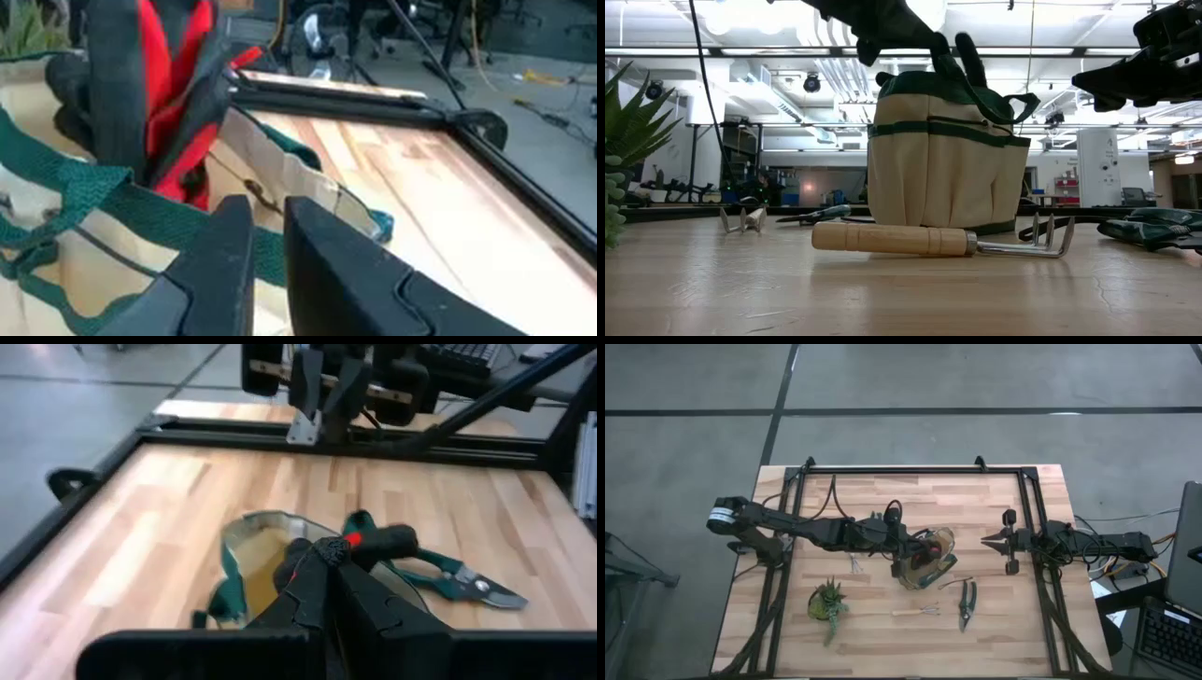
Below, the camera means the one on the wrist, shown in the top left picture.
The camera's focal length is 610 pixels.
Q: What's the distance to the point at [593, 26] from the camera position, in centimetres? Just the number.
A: 491
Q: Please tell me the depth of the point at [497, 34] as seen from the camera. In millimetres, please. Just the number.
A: 4852
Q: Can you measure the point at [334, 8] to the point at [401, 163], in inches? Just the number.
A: 130
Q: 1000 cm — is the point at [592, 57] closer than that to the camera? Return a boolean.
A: True
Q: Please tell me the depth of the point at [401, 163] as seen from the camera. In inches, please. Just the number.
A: 27
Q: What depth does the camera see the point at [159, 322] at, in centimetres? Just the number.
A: 6
